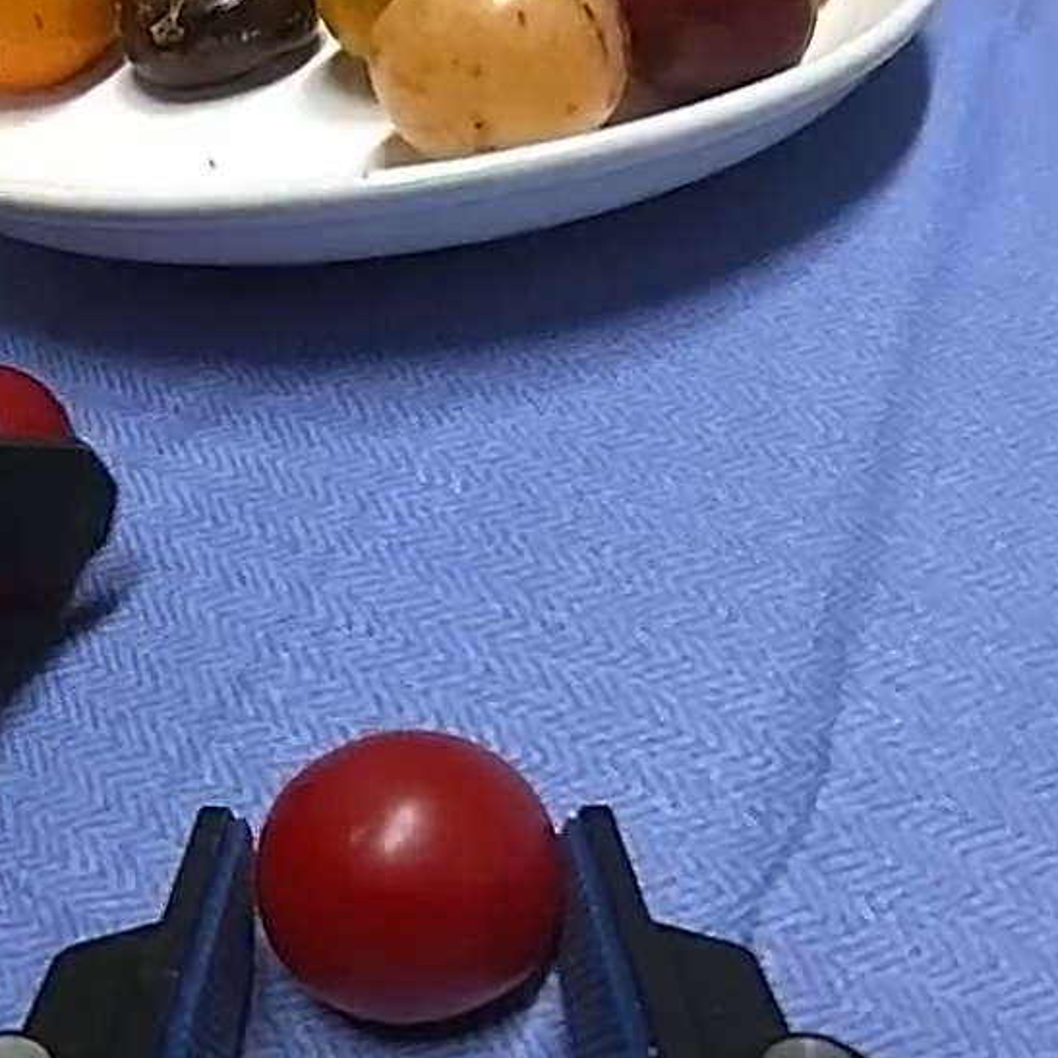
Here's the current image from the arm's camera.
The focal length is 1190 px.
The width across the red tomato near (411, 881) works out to 2.9 cm.
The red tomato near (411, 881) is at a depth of 10.4 cm.
